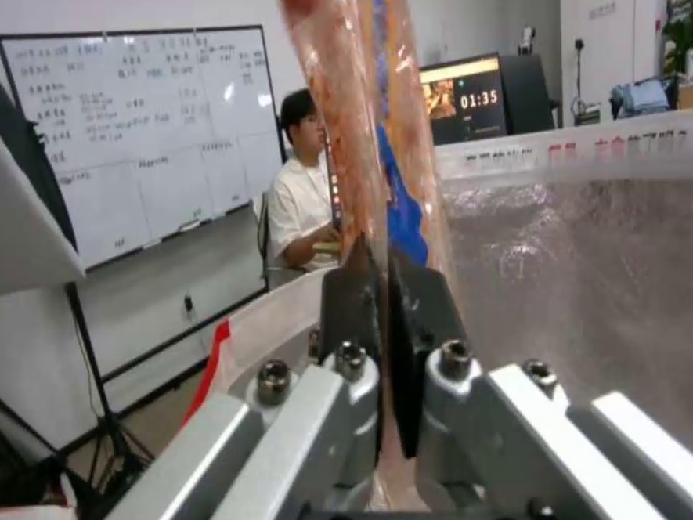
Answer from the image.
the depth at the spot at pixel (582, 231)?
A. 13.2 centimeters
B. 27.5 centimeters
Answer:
B.
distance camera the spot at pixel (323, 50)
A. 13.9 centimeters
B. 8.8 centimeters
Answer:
A.
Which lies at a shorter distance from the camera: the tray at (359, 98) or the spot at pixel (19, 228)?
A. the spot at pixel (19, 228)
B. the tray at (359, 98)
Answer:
B.
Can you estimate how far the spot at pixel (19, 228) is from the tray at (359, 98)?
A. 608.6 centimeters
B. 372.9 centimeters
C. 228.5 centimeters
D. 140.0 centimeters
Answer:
D.
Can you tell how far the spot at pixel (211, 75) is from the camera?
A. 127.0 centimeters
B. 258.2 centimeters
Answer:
B.
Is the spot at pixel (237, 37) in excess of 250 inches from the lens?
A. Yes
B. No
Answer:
B.
